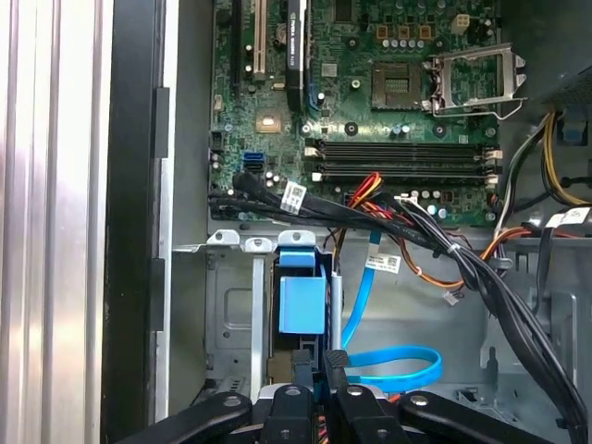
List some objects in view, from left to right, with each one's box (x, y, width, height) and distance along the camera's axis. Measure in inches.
green motherboard: [210, 0, 289, 227]; 12.4 in
black cable bundle: [210, 173, 377, 271]; 8.0 in
blue plastic latch: [279, 277, 48, 58]; 6.7 in
blue plastic latch: [279, 247, 36, 21]; 6.6 in
orange wire: [399, 228, 131, 62]; 11.1 in
metal CPU socket bracket: [422, 43, 104, 77]; 12.1 in
yellow wire: [543, 114, 48, 91]; 11.4 in

